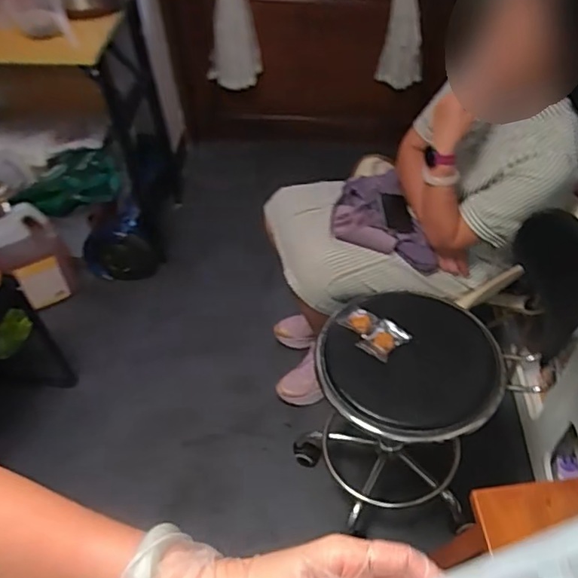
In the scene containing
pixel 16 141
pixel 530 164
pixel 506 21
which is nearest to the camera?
pixel 506 21

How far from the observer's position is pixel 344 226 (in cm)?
129.7

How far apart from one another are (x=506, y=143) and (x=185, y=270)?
4.046 feet

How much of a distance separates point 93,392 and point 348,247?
940 mm

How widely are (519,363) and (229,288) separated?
3.280 ft

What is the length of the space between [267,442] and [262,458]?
0.044 meters

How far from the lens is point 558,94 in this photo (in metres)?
1.155

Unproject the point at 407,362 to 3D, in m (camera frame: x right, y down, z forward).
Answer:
(0.233, 0.144, 1.078)

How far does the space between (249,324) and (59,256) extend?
646 mm

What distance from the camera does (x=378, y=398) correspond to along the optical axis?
1.031 m

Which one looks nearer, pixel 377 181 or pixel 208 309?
pixel 377 181

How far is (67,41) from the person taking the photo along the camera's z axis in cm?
153.7

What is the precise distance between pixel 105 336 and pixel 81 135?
726mm

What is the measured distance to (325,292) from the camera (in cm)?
126.8

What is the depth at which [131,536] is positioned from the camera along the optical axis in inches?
12.86

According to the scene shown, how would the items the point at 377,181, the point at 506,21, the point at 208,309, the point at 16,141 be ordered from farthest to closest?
the point at 16,141
the point at 208,309
the point at 377,181
the point at 506,21

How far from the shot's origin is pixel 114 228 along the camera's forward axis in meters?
1.928

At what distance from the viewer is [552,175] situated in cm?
110.8

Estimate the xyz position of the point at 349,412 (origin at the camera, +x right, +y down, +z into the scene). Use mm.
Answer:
(115, 234, 1044)

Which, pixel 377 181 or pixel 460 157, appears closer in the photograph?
pixel 460 157

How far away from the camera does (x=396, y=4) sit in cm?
202.2

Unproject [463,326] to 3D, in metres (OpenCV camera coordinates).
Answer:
(0.366, 0.079, 1.137)

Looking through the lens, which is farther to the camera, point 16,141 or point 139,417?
point 16,141
